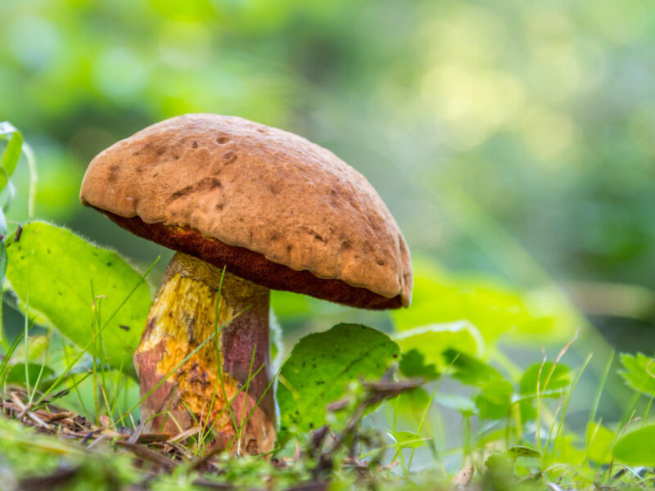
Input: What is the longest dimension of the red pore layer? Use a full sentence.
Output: Judging from the image, the red pore layer is about 0.109m long.
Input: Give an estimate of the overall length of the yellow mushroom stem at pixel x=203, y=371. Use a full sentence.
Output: Based on the photo, the length of the yellow mushroom stem at pixel x=203, y=371 is estimated at 0.077m.
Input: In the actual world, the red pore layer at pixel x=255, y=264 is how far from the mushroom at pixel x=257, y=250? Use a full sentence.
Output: Measured in 3D, the distance from the red pore layer at pixel x=255, y=264 to the mushroom at pixel x=257, y=250 is 0.013m.
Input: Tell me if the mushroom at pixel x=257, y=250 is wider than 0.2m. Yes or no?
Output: No
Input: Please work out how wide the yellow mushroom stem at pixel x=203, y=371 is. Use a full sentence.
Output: Edge to edge, the yellow mushroom stem at pixel x=203, y=371 spans 0.051m.
